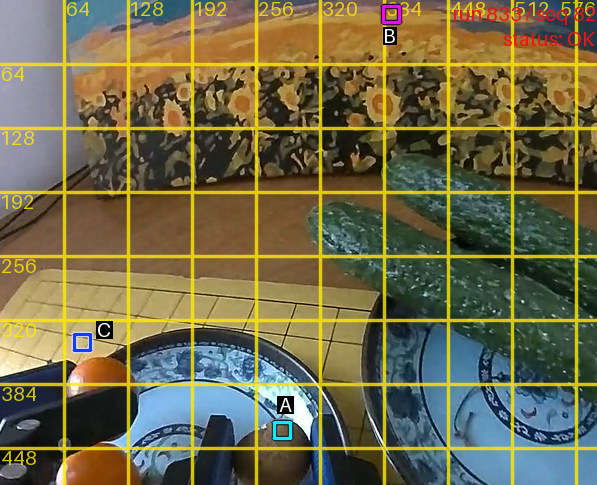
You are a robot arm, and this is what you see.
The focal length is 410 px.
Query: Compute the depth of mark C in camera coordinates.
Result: about 8.5 in
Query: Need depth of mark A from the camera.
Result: about 4.3 in
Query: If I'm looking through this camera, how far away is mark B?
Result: about 10.8 in
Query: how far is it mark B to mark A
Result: about 11.7 in
